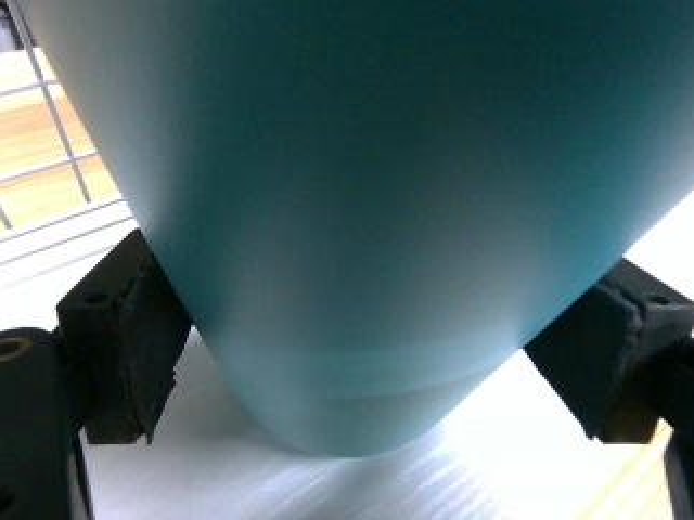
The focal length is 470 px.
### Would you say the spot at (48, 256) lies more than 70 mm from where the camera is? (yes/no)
Yes

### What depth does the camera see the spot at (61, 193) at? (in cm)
18.2

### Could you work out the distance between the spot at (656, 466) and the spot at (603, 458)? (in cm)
1.6

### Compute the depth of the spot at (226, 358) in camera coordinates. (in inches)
3.4

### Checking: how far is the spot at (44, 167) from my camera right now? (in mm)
140

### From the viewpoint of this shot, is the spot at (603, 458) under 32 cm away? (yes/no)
Yes

